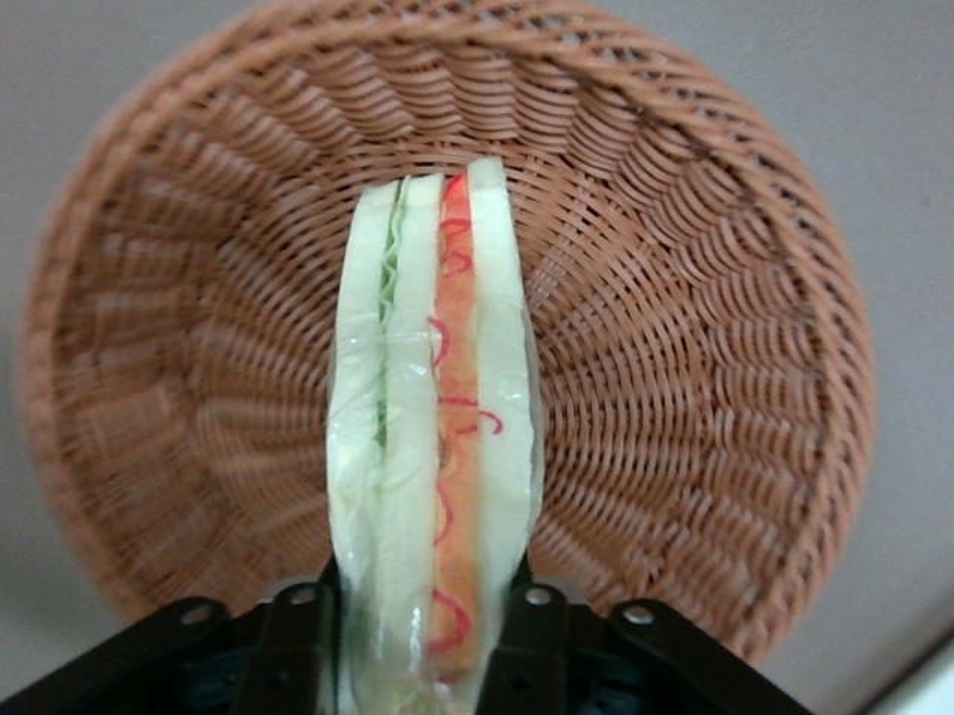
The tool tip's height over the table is 95 mm.
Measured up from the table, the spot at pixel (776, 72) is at 0 mm.
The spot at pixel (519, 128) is 22 mm above the table.
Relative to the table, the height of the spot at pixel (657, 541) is 17 mm.
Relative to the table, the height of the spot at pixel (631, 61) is 58 mm.
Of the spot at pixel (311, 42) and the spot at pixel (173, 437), the spot at pixel (173, 437) is lower.
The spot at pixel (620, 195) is 17 mm above the table.
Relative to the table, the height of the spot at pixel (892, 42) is 0 mm.
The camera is 237 mm above the table.
